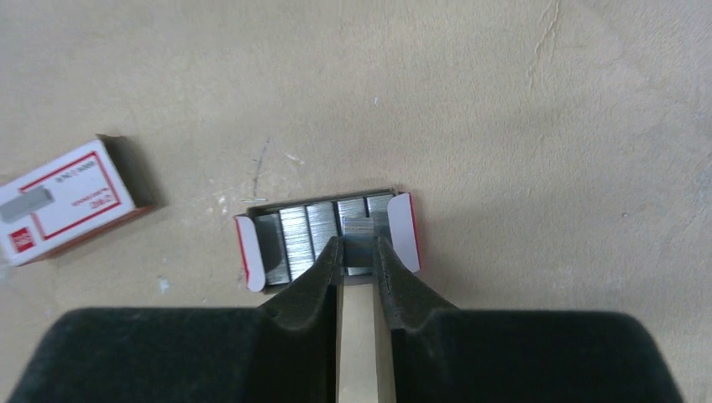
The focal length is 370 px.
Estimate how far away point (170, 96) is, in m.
0.175
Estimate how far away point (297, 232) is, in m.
0.165
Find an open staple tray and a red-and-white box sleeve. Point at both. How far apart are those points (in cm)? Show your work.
Open staple tray: pixel (290, 235), depth ~ 16.4 cm
Red-and-white box sleeve: pixel (63, 201), depth ~ 16.5 cm
Gap across the image ~ 10.6 cm
Depth gap = 16.5 - 16.4 = 0.1 cm
Total distance = sqrt(gap across the image**2 + depth gap**2) = sqrt(10.6**2 + 0.1**2) = 10.6 cm
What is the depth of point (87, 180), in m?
0.164
